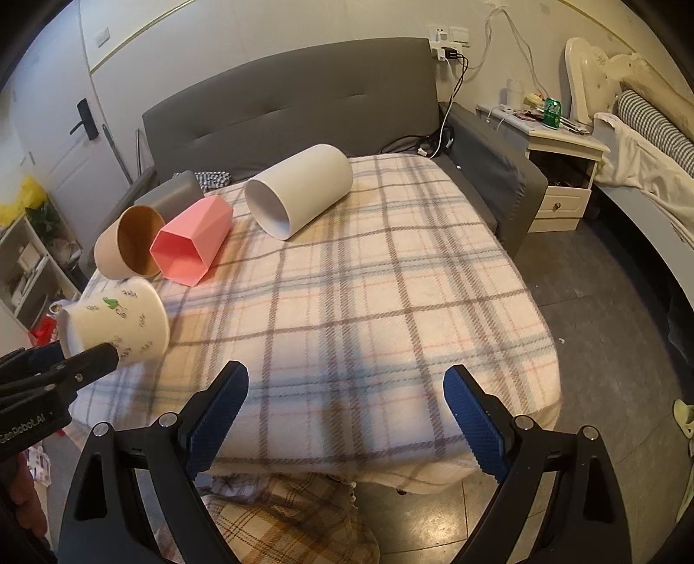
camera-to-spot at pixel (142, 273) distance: 10.3 inches
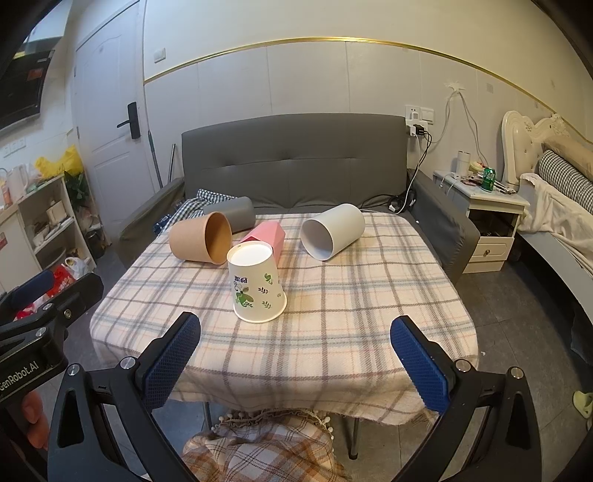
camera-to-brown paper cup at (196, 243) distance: 13.1 inches
